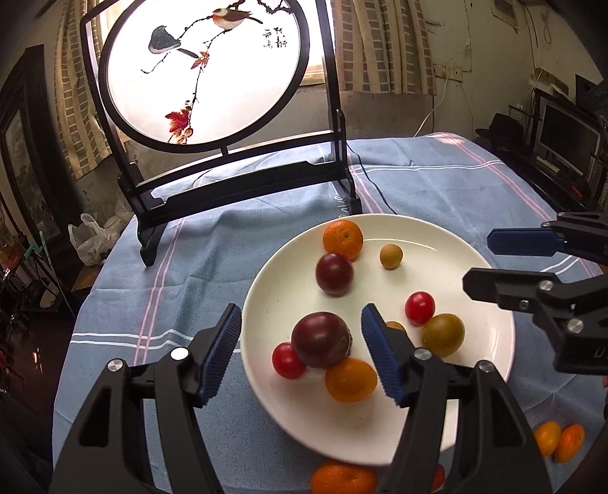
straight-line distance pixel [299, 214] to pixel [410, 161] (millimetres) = 290
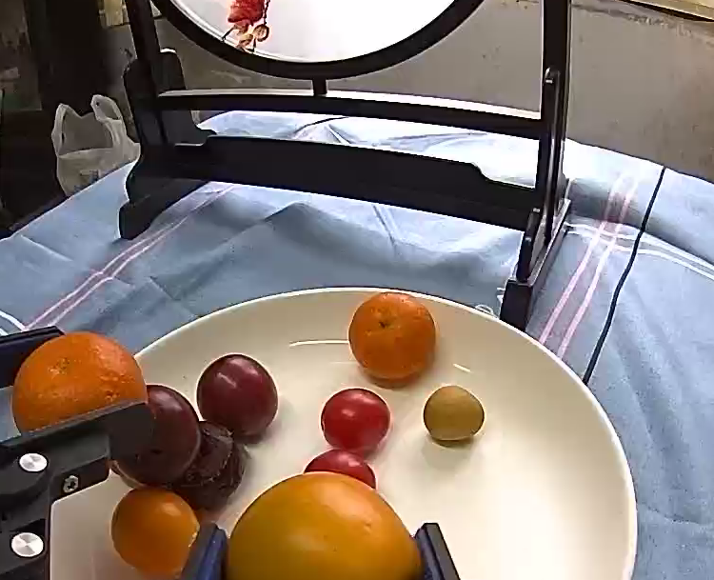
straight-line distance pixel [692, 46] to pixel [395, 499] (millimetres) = 932
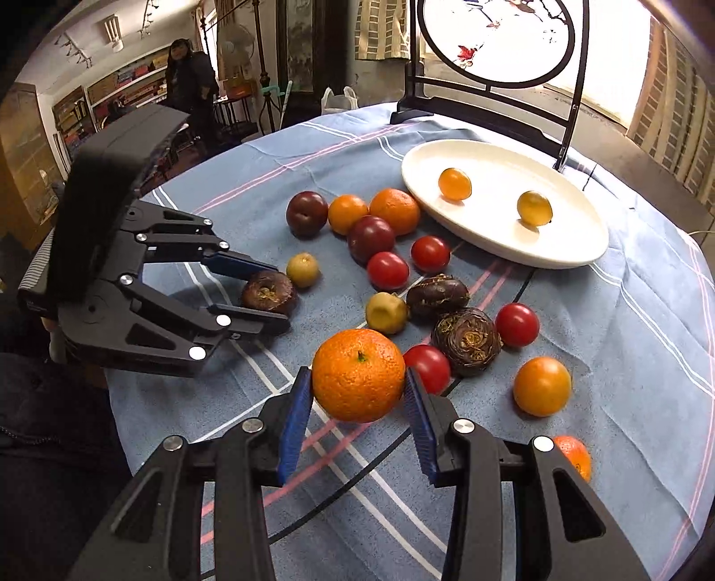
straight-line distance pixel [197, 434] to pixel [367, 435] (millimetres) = 103
